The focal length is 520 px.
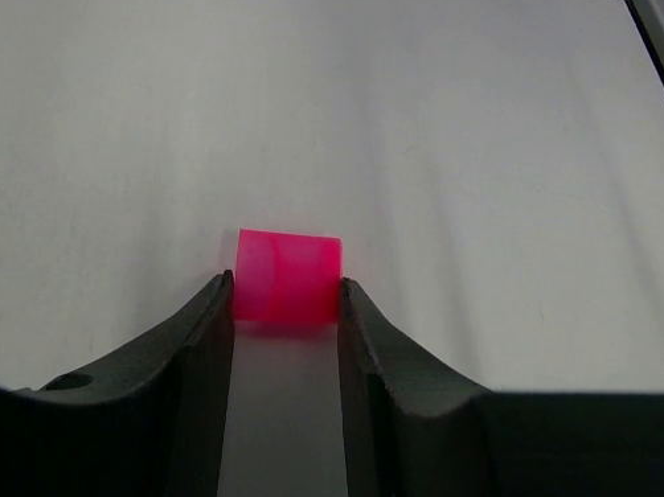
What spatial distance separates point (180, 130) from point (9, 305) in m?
0.08

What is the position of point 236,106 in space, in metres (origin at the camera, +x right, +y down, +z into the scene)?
(-0.035, -0.052, 0.187)

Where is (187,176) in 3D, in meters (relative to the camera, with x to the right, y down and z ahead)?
(-0.048, -0.024, 0.170)

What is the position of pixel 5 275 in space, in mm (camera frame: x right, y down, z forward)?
(-93, 8, 143)

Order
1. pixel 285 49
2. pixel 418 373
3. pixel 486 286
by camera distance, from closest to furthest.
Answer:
1. pixel 418 373
2. pixel 486 286
3. pixel 285 49

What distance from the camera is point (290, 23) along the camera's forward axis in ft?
0.70

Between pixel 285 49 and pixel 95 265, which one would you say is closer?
pixel 95 265

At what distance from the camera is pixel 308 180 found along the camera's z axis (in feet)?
0.59

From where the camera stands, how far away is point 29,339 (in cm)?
13.7

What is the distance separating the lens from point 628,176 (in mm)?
215

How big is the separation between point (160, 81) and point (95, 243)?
0.224ft

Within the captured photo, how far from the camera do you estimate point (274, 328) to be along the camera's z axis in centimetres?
15.5

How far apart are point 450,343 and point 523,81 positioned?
5.09 inches

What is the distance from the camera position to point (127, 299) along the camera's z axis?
0.15m

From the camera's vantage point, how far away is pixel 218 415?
11.5 cm

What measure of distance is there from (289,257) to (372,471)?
0.289ft

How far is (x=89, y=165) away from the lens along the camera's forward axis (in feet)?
0.54

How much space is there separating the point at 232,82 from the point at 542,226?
0.419 ft

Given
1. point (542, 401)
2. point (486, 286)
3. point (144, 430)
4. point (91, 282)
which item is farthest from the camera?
point (486, 286)

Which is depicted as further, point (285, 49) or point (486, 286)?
point (285, 49)

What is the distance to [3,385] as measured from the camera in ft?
0.43

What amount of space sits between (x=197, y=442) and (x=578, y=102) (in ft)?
0.70

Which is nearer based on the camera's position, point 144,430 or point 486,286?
point 144,430
